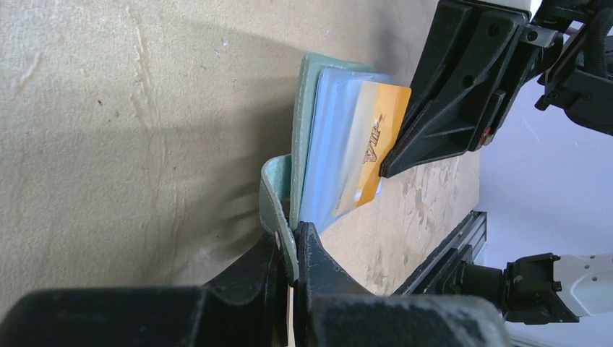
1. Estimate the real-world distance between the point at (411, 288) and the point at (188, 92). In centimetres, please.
Approx. 33.5 cm.
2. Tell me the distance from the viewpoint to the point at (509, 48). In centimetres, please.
Approx. 19.9 cm.
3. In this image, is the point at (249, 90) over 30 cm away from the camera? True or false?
False.
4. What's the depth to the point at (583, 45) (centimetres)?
Approx. 23.7 cm.
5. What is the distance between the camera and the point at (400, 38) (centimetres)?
Approx. 32.1 cm.
